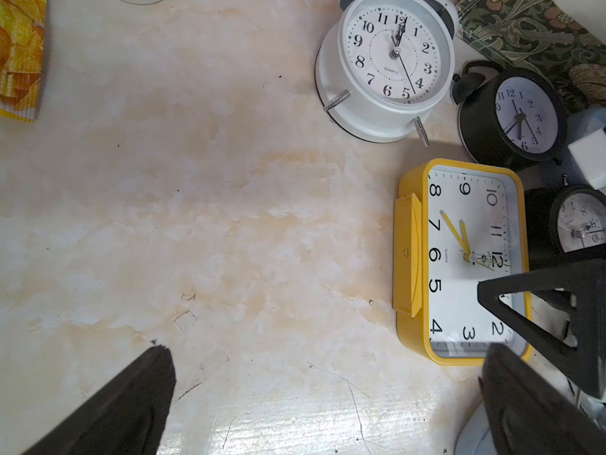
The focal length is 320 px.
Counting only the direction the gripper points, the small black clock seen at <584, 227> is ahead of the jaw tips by 18 centimetres.
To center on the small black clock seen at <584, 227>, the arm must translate right.
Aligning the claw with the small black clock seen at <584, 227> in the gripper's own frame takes 24 centimetres to the right and 8 centimetres down.
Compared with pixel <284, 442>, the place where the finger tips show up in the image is higher.
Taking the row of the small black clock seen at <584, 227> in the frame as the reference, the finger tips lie below it.
